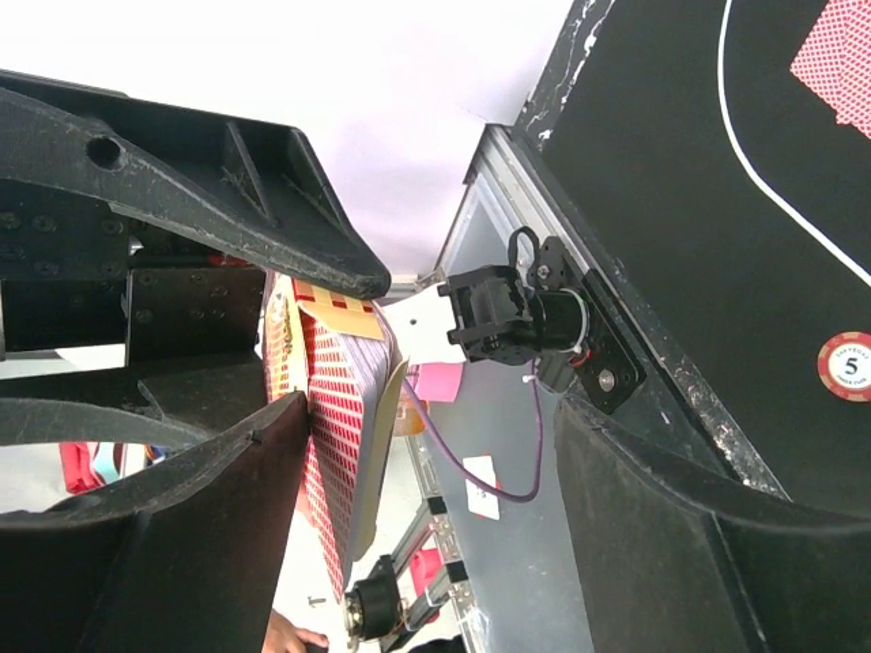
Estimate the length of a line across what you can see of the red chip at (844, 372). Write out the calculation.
Actual size ≈ 3.9 cm
Edges: (844, 333), (844, 399)
Apparent size = 399 - 333 = 66 px
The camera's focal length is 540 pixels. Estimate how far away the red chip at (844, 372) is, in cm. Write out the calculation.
Distance from the camera = focal length * actual size / apparent size = 540 * 3.9 / 66 = 31.9 cm
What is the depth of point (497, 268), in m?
0.490
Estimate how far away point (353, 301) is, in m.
0.142
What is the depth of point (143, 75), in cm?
54.3
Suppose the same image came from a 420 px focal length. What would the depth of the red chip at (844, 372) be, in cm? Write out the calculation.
Distance from the camera = focal length * actual size / apparent size = 420 * 3.9 / 66 = 24.8 cm
